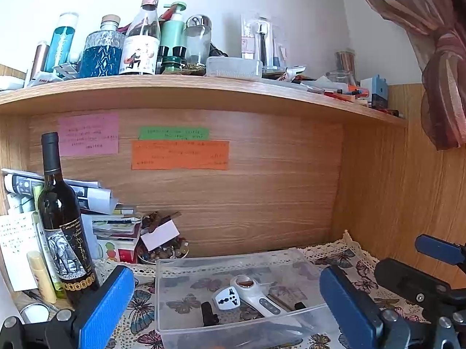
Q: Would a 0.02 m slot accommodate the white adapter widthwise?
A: no
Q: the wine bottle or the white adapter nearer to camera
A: the wine bottle
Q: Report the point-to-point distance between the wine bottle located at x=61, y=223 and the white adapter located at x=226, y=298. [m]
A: 0.269 m
